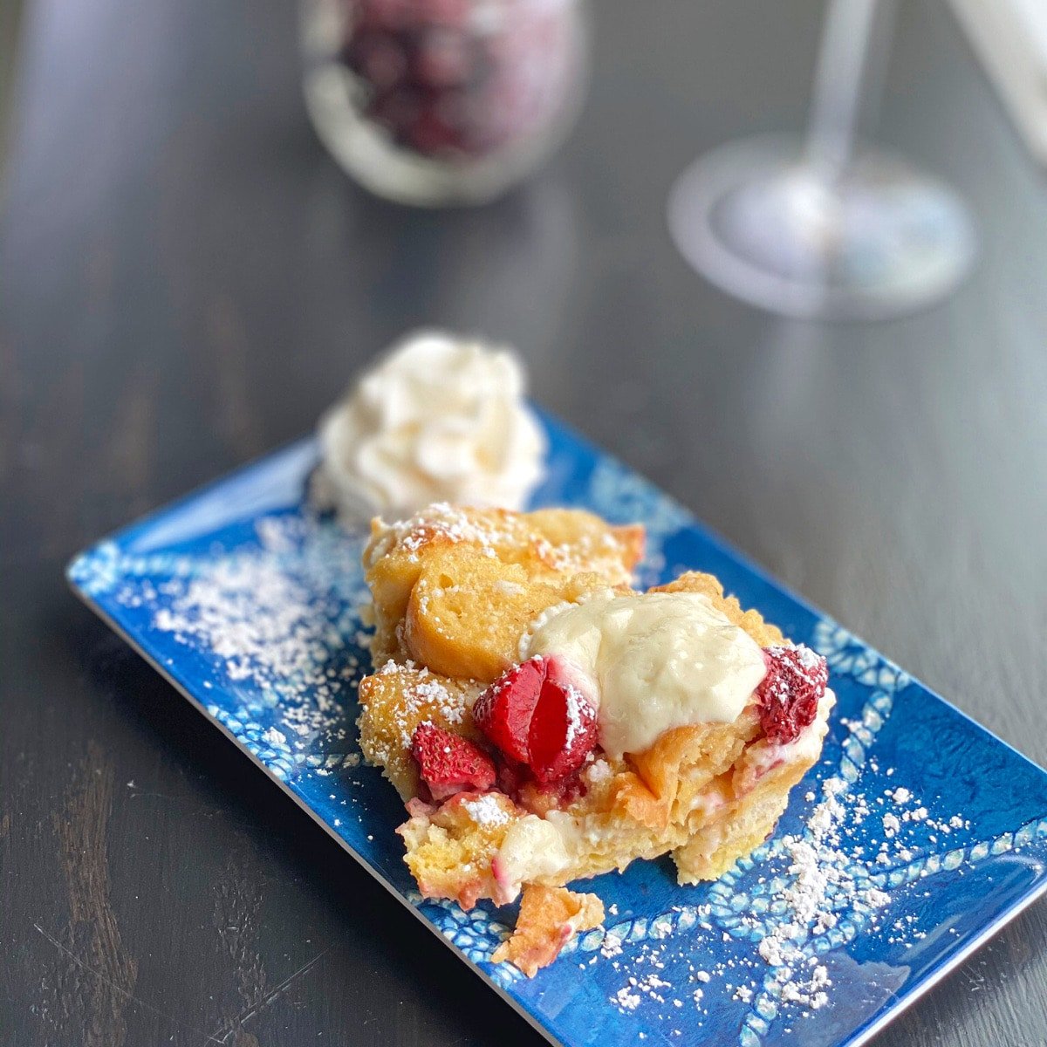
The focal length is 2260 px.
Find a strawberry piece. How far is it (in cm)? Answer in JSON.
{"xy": [539, 718], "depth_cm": 41.5}
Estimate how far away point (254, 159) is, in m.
0.68
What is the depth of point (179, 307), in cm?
61.8
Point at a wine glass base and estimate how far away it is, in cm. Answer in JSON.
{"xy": [821, 231], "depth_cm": 65.9}
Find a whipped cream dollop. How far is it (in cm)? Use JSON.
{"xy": [653, 660], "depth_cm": 41.5}
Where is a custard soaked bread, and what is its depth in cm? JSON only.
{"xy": [572, 710], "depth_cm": 41.2}
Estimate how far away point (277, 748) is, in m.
0.44
